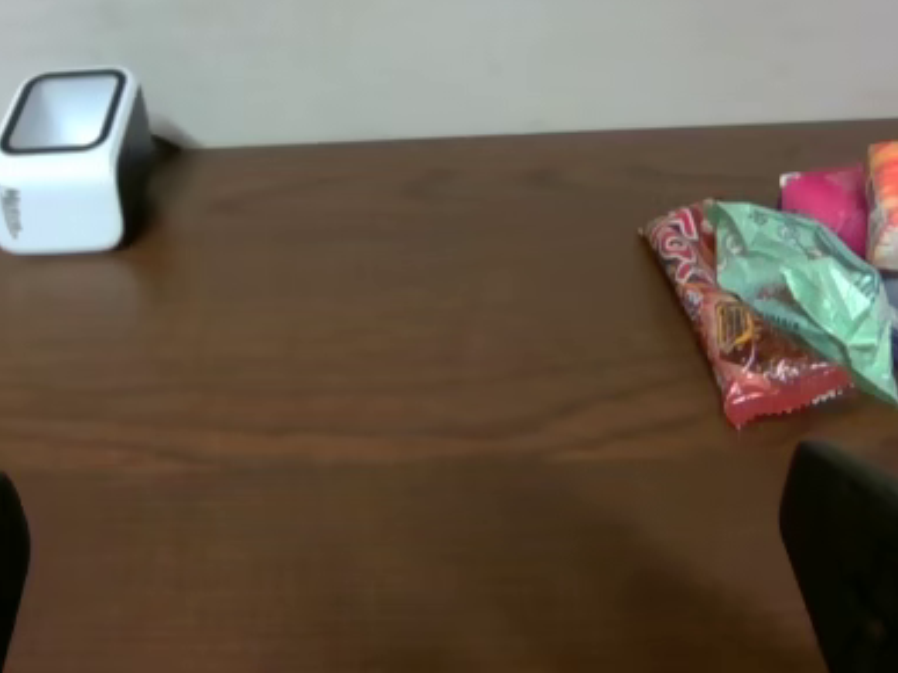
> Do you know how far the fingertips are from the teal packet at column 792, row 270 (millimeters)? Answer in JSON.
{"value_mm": 316}
